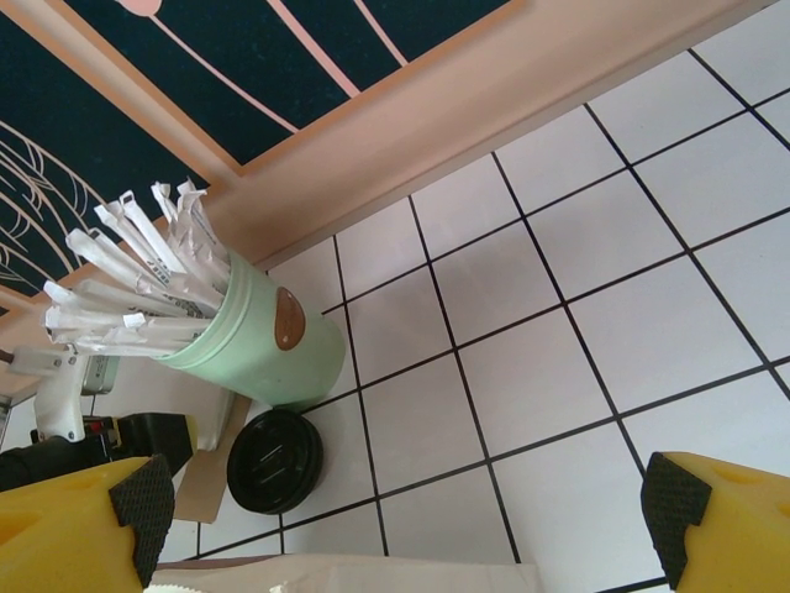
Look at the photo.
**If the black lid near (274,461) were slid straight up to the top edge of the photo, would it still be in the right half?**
No.

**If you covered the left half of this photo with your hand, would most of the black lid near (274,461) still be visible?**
No.

